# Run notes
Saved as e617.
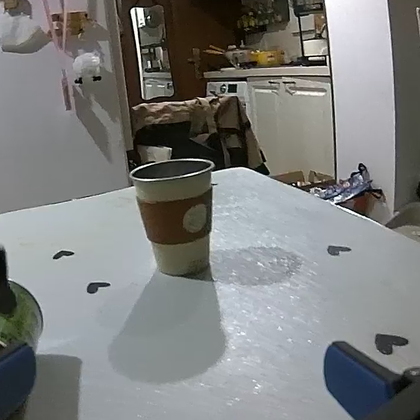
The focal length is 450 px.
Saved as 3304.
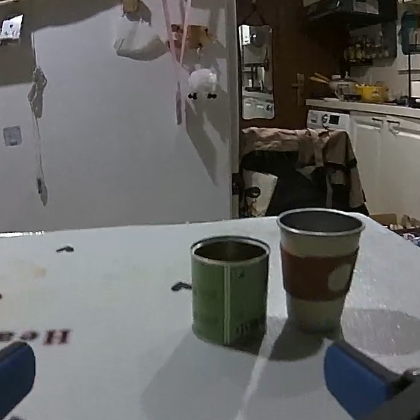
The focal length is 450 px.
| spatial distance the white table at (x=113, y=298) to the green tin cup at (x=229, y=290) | 17.0 centimeters |
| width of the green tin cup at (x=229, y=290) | 6.8 centimeters |
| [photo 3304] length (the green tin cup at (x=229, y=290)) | 10.8 centimeters |
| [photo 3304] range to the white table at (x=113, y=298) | 50.0 centimeters |
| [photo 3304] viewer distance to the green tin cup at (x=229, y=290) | 38.0 centimeters |
